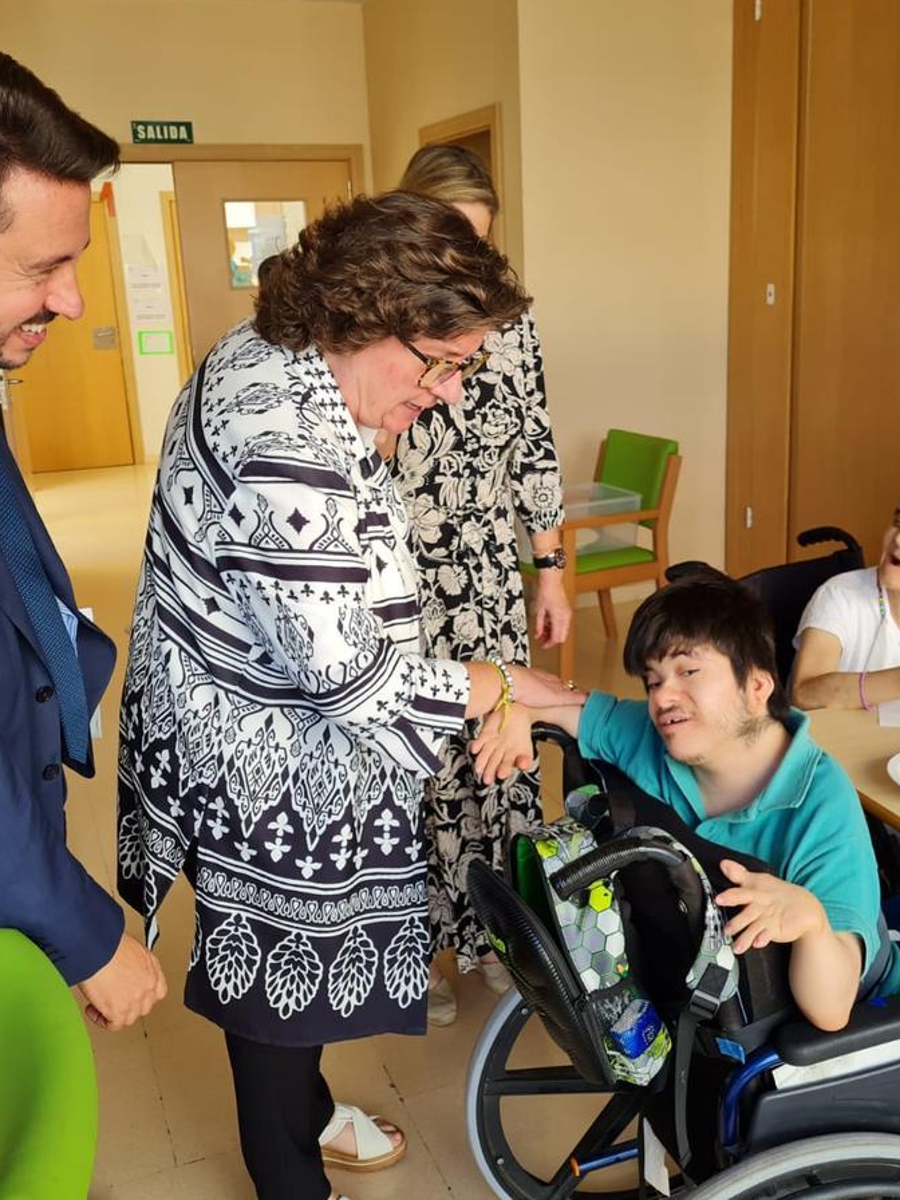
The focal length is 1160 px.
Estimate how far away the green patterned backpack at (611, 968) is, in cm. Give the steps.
Opposite edges: (523, 833), (648, 1085)
True size ≈ 29.9 cm
Size in pixels = √((648 − 523)² + (1085 − 833)²) = 281 px
Distance from the camera = focal length × true size / size in pixels = 1160 × 29.9 / 281 = 123.4 cm
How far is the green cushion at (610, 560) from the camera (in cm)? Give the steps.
Opposite edges: (576, 563), (654, 552)
True size ≈ 30.3 cm
Size in pixels = √((654 − 576)² + (563 − 552)²) = 79 px
Distance from the camera = focal length × true size / size in pixels = 1160 × 30.3 / 79 = 444.9 cm
